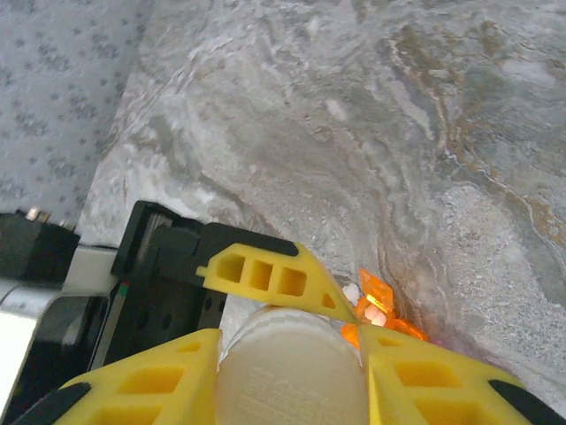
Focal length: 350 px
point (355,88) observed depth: 34 cm
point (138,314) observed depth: 13 cm
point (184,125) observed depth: 48 cm
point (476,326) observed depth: 25 cm
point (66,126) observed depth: 61 cm
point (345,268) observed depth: 31 cm
